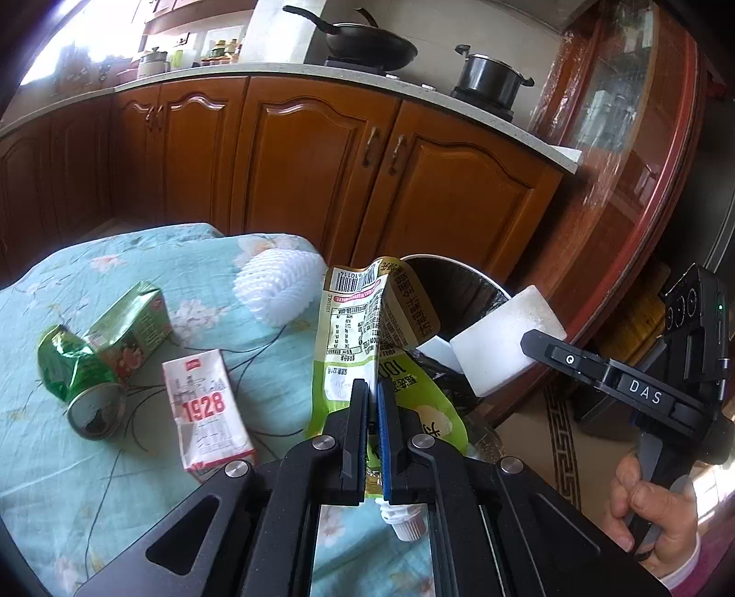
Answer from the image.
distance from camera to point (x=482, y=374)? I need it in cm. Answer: It's 18 cm away.
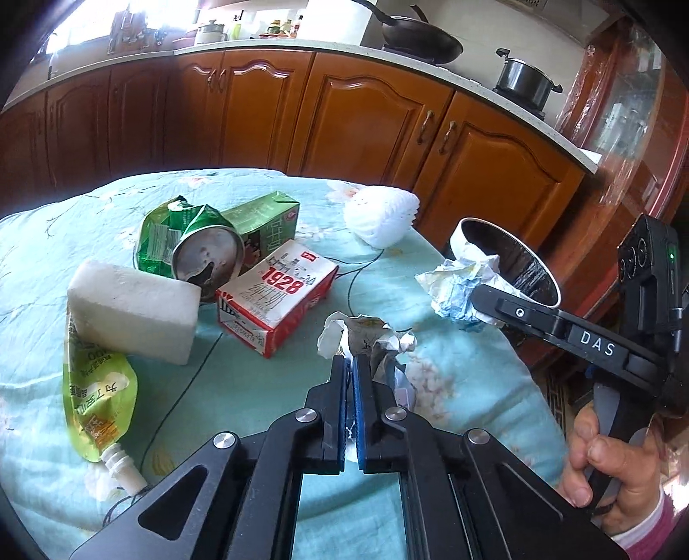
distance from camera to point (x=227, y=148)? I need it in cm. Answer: It's 92 cm away.
